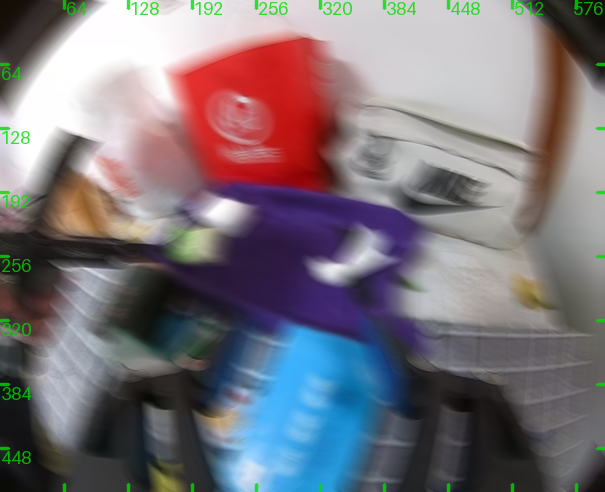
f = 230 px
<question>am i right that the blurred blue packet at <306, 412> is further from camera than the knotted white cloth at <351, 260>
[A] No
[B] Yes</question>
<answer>A</answer>
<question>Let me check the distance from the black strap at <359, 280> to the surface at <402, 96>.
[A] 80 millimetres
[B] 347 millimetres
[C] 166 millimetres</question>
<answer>B</answer>
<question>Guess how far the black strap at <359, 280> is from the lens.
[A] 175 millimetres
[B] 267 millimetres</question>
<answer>B</answer>
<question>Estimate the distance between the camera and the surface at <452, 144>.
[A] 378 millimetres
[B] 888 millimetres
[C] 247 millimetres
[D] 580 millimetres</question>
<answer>C</answer>
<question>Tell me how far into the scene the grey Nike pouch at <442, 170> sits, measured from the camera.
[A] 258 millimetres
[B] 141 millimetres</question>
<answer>A</answer>
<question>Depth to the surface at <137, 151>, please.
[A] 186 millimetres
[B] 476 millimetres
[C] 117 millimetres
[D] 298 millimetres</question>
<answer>D</answer>
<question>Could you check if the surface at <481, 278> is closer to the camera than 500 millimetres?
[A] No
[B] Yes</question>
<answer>B</answer>
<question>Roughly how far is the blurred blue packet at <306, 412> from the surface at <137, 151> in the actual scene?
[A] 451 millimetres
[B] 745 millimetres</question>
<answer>A</answer>
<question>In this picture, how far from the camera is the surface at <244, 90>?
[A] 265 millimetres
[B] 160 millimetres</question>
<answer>A</answer>
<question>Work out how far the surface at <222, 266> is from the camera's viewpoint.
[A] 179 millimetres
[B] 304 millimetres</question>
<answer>B</answer>
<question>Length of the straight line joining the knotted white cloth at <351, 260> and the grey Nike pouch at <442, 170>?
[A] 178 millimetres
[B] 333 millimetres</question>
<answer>A</answer>
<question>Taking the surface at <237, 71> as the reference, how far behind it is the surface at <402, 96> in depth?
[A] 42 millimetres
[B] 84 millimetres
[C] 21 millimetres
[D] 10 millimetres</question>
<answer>B</answer>
